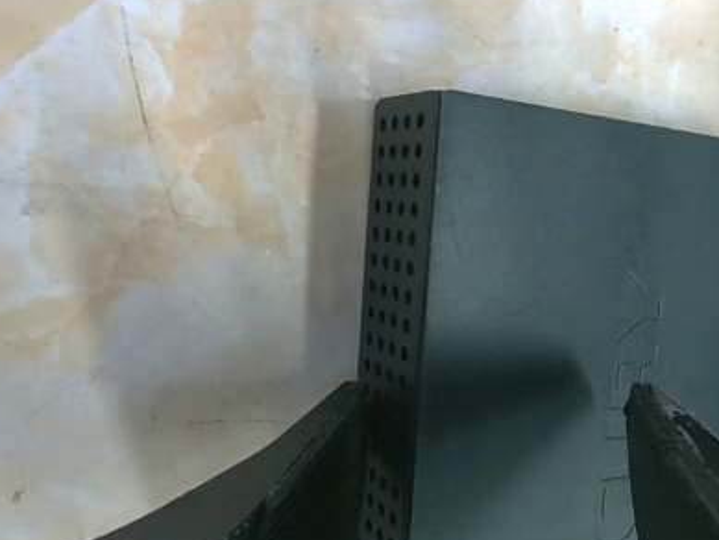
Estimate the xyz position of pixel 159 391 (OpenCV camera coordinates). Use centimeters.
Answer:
(-3.3, 2.1, 14.4)

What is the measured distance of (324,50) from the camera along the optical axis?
0.149 m

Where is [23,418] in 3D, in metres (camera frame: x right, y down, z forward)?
(-0.052, 0.024, 0.136)

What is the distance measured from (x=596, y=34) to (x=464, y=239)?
6.8 cm

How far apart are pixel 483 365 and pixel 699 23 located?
106 millimetres

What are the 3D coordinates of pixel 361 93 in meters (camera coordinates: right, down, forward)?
(0.001, -0.033, 0.152)

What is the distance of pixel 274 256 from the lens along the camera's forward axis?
0.489 feet

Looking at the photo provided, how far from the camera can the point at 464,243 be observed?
13.4cm

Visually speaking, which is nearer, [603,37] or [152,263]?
[152,263]

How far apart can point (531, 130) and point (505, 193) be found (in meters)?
0.012

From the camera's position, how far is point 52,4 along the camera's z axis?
13.2cm

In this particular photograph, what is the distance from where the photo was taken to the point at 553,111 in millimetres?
139

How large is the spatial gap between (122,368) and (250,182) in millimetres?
38

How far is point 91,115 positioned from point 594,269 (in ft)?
0.293

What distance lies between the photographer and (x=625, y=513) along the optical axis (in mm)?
156

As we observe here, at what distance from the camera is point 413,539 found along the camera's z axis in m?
0.136

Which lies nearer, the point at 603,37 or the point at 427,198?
the point at 427,198

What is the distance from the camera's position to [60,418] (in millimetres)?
138

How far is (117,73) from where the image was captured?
13.6 cm

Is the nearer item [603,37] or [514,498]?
[514,498]

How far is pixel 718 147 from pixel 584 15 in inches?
1.62
